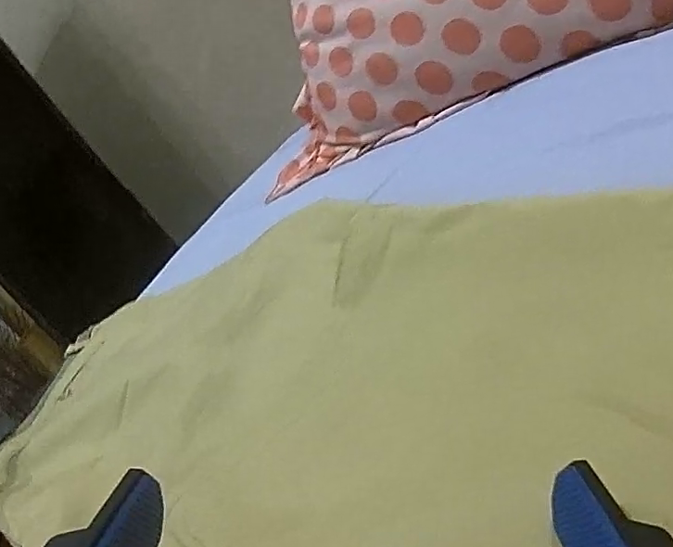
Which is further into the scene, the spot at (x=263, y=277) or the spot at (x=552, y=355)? spot at (x=263, y=277)
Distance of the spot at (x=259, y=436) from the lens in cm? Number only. 23.4
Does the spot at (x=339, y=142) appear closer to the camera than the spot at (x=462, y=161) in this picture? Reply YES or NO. NO
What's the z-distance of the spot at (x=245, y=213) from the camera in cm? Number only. 56.3
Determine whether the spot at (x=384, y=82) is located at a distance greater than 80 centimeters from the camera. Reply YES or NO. NO
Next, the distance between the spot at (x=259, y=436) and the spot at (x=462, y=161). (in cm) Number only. 20.2
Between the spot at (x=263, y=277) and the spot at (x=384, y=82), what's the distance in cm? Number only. 19.3
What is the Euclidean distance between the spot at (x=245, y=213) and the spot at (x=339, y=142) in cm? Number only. 12.9
